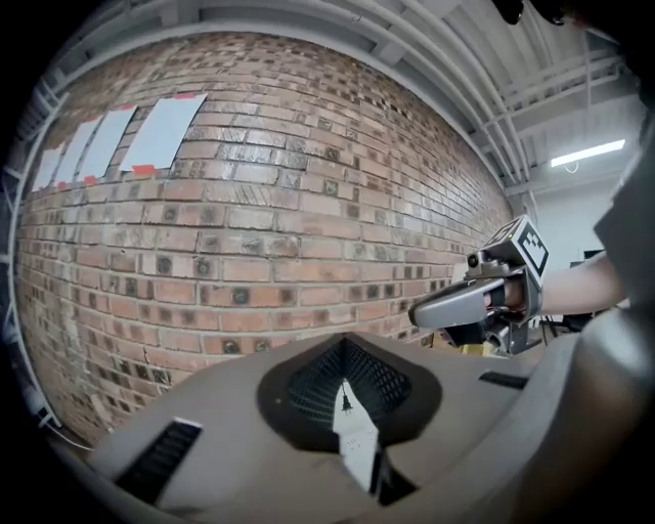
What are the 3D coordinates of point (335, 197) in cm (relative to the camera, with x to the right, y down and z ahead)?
(-0.9, -17.4, 42.7)

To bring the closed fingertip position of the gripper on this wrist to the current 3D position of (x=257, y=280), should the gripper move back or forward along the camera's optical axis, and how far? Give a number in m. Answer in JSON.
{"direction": "forward", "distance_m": 0.226}

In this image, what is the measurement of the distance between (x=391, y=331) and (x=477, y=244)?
36.22 inches

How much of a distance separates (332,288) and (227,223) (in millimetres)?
308

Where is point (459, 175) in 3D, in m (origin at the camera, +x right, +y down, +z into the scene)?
(0.809, -0.550, 0.806)

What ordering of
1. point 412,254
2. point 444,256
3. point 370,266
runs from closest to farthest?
point 370,266 → point 412,254 → point 444,256

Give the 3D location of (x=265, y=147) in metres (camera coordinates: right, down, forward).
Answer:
(-0.200, -0.302, 0.350)

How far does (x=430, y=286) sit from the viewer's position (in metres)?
0.58

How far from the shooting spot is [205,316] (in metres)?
0.28

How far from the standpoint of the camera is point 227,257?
311 mm

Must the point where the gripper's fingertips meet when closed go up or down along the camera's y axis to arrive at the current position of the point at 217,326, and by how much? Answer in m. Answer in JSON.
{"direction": "down", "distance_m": 0.110}

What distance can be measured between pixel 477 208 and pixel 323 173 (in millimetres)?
1207

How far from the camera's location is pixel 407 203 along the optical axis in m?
0.55

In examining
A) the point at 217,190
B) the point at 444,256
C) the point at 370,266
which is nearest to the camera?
the point at 217,190

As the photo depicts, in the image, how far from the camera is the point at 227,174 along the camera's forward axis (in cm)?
31.1

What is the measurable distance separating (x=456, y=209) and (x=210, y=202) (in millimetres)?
1085

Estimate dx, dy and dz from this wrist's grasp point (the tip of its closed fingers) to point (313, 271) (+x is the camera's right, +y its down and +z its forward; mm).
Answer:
(-71, -16, 282)

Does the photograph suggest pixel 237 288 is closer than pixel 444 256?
Yes

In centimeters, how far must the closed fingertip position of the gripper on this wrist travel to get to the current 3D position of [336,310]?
31.5

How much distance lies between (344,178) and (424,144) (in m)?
0.61

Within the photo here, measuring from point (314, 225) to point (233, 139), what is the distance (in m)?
0.34

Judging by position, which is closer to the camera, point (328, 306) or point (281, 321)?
point (281, 321)

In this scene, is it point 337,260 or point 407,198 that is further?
point 407,198

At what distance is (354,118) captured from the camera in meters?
0.48

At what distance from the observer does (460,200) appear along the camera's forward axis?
767mm

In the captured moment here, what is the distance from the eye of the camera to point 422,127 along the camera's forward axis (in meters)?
0.68

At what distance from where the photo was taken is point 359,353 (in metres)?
0.09
